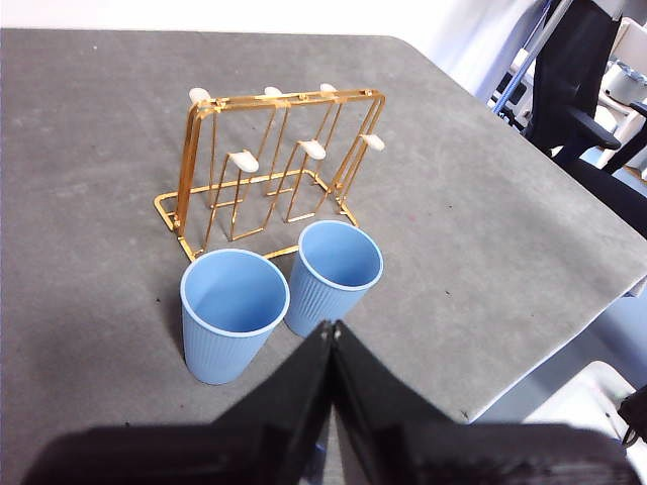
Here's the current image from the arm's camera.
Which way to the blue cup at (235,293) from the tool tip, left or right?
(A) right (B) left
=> B
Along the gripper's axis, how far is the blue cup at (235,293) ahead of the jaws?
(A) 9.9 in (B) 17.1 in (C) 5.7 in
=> A
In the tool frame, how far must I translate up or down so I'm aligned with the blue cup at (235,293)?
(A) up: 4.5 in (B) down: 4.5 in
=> B
